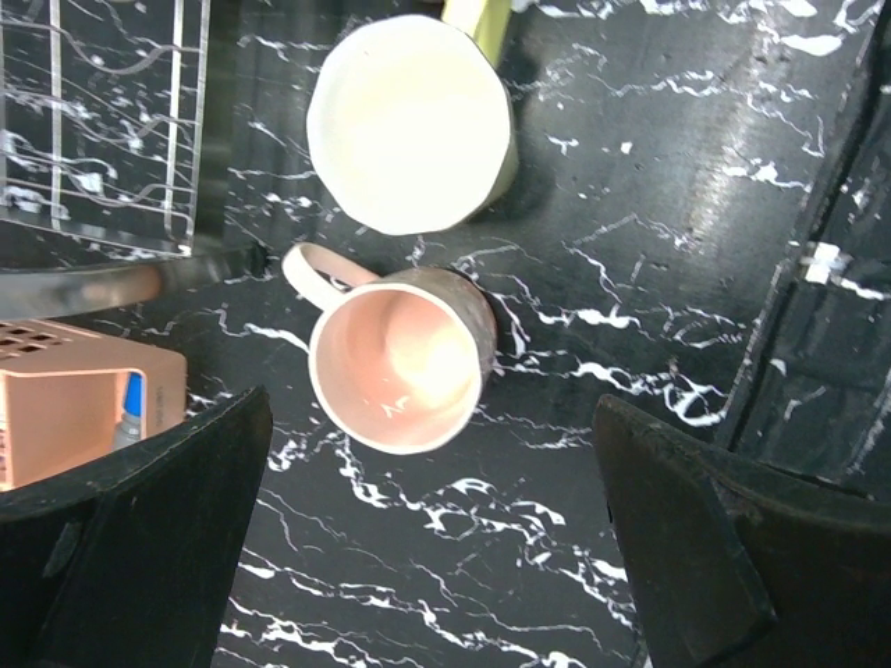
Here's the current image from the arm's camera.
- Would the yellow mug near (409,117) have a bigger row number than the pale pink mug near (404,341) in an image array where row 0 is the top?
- no
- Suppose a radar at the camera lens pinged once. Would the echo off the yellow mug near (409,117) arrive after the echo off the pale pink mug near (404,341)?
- no
